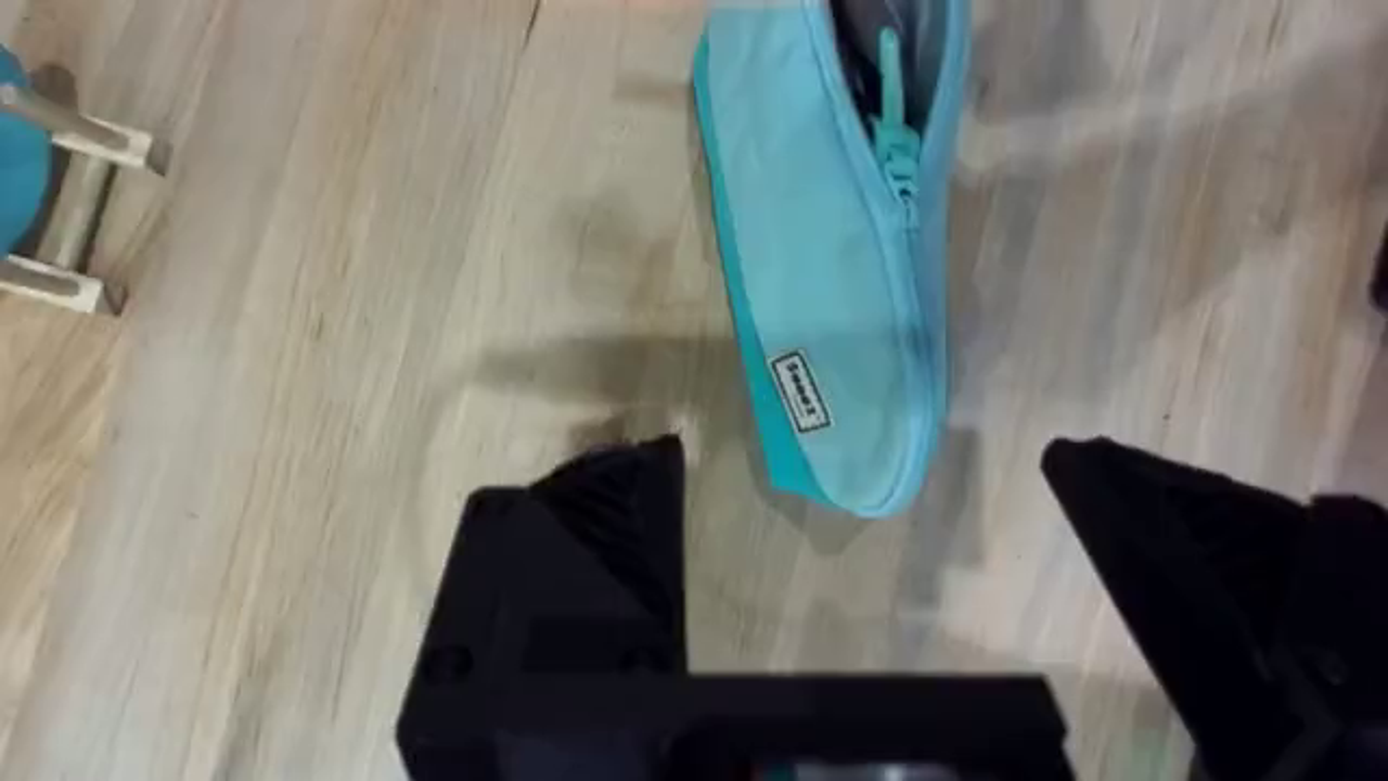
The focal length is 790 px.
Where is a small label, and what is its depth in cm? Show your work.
Location: (792, 372)
Endpoints: (783, 354), (815, 428)
Span in pixels = √((815 - 783)² + (428 - 354)²) = 81 px
True span ≈ 3.2 cm
Depth = focal length · true span / span in pixels = 790 · 3.2 / 81 = 31.2 cm
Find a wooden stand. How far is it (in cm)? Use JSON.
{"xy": [103, 144], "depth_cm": 34.1}
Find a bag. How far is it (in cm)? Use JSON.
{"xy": [827, 77], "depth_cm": 27.4}
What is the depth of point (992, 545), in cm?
36.0
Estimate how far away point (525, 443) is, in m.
0.359
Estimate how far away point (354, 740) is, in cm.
35.4
